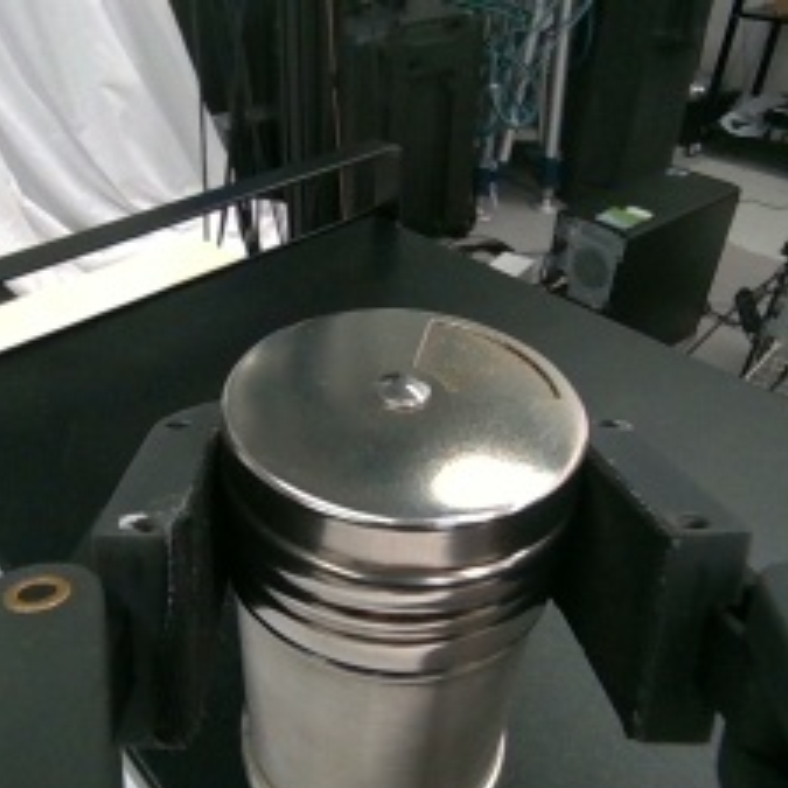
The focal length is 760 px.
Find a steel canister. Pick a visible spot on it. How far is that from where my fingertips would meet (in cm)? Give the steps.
Where the fingertips would meet: at (374, 462), depth ≈ 11.2 cm
Steel canister: at (404, 432), depth ≈ 7.7 cm
Ahead = object depth - fingertip depth = 7.7 - 11.2 = -3.5 cm
Right of the fingertips ≈ 0.0 cm
Down from the fingertips ≈ -0.5 cm
Straight-line distance = √(ahead² + right² + down²) = √((-3.5)² + 0.0² + (-0.5)²) = 3.5 cm
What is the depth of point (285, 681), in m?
0.082
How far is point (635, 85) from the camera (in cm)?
203.0
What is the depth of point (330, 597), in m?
0.073
